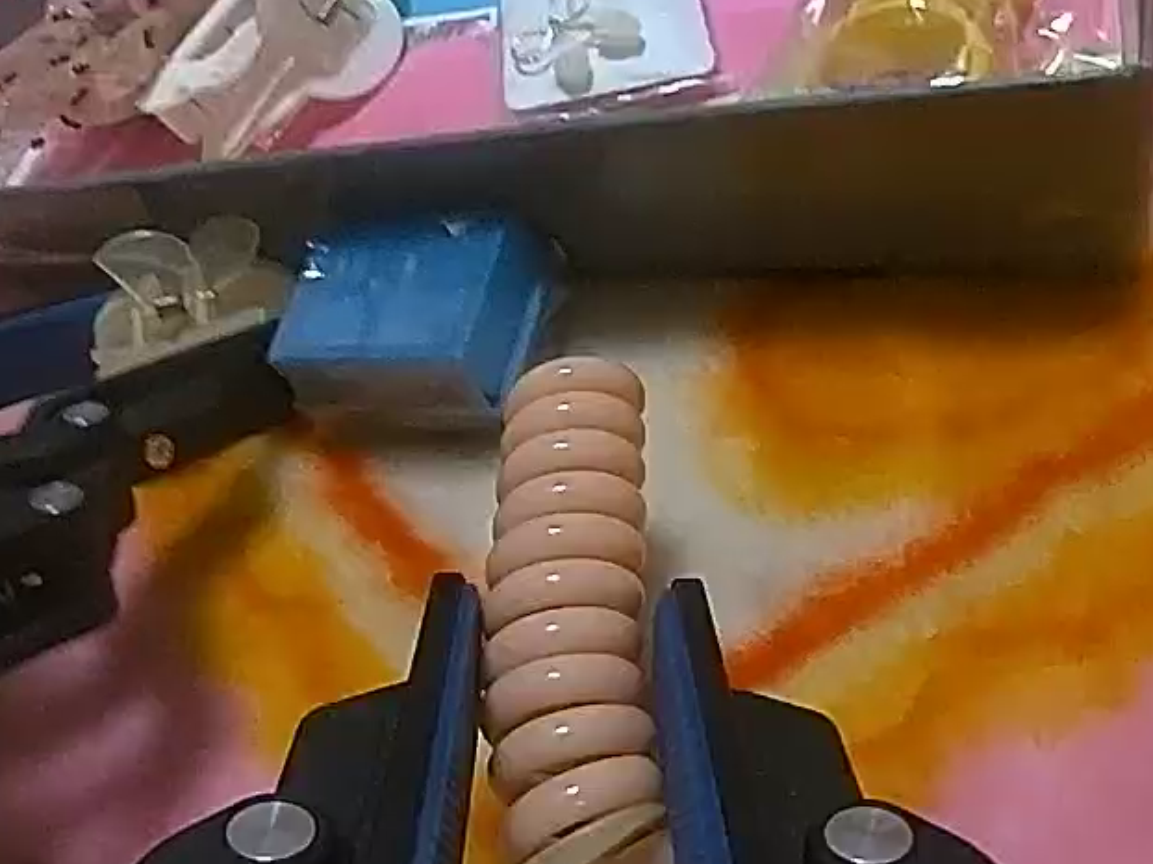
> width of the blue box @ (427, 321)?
4.4 cm
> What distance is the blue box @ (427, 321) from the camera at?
17.5 cm
